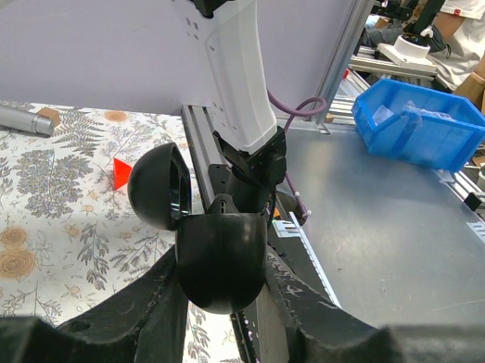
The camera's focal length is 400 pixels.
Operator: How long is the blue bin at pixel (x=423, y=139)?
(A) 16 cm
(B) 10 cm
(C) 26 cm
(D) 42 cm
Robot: (C)
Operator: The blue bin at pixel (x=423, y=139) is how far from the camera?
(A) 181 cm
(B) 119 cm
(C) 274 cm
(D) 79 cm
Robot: (D)
